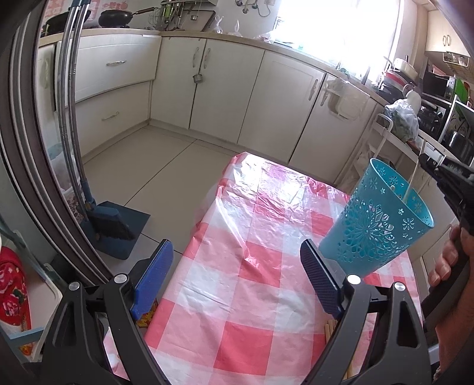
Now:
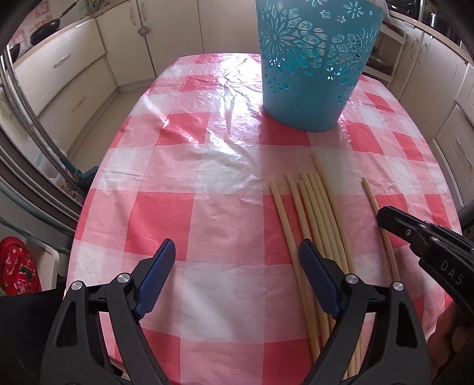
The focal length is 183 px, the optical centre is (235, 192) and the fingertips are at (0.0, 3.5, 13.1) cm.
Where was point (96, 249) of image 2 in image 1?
[180, 362]
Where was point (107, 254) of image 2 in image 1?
[194, 368]
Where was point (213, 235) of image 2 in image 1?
[285, 360]
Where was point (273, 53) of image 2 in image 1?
[356, 241]
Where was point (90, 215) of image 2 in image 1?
[169, 328]
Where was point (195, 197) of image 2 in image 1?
[274, 334]
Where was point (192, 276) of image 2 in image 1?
[269, 383]
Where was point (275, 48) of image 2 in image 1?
[360, 239]
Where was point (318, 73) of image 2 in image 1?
[375, 261]
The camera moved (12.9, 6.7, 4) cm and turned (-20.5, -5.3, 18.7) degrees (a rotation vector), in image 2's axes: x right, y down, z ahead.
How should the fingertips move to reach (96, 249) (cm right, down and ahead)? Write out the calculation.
In image 1: (180, 362)
Lens distortion: too large to triangulate
Estimated depth ≈ 12.1 cm
Right of the camera ≈ -12.3 cm
Down from the camera ≈ 5.1 cm
Offset = (right, down, depth) - fingertips = (-12.3, 5.1, 12.1) - (0.0, 3.5, 13.1) = (-12.3, 1.6, -1.0) cm
Is that point where the fingertips would close? no
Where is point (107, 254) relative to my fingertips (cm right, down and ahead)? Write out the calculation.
In image 1: (194, 368)
Lens distortion: too large to triangulate
Estimated depth ≈ 11.9 cm
Right of the camera ≈ -10.8 cm
Down from the camera ≈ 5.2 cm
Offset = (right, down, depth) - fingertips = (-10.8, 5.2, 11.9) - (0.0, 3.5, 13.1) = (-10.8, 1.7, -1.2) cm
Is that point where the fingertips would close? no
